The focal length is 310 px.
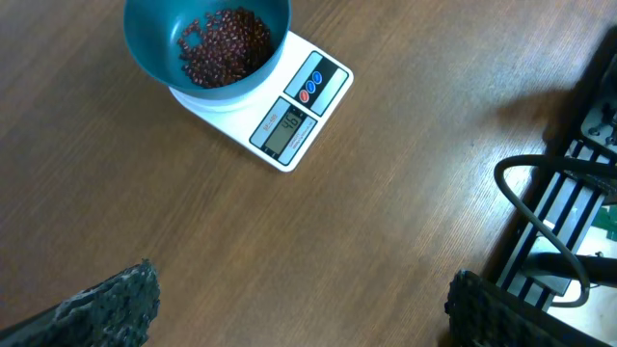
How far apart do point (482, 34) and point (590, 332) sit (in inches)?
15.07

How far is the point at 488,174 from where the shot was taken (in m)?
0.384

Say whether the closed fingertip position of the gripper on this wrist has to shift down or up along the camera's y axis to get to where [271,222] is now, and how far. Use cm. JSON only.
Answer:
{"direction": "down", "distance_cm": 2.4}

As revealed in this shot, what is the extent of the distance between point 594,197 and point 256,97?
1.354ft

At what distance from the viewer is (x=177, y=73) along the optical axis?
363 mm

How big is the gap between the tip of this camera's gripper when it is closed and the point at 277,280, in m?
0.285

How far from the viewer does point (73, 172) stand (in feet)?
1.273

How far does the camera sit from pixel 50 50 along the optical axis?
1.375ft

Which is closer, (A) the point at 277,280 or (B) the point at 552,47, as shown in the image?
(A) the point at 277,280

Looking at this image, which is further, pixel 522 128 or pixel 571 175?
pixel 522 128

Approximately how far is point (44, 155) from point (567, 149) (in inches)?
25.45

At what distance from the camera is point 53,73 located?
413mm

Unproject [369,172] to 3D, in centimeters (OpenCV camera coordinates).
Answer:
(7.4, -0.3, 38.5)

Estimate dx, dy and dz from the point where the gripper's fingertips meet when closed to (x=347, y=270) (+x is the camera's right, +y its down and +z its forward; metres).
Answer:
(0.046, 0.078, 0.269)

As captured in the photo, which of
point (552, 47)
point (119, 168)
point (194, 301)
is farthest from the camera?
point (552, 47)

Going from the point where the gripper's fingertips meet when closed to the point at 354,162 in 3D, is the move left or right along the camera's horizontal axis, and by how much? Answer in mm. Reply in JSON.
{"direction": "right", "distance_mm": 57}

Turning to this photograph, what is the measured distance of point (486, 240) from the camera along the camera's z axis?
370 millimetres

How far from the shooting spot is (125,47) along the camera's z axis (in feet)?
1.375

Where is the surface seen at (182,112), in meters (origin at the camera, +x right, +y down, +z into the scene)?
(-0.162, -0.080, 0.401)

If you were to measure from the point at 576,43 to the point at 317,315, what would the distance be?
487 millimetres

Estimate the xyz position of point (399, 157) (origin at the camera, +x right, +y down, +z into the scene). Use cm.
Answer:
(11.2, -2.1, 38.8)

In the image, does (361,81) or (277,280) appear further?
(361,81)

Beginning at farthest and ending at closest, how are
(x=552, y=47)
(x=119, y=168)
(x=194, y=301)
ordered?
(x=552, y=47) > (x=119, y=168) > (x=194, y=301)

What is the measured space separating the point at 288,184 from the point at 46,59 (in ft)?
1.215

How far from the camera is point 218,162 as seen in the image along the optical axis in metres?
0.388

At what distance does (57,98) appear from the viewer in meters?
0.406

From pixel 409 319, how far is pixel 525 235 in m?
0.163
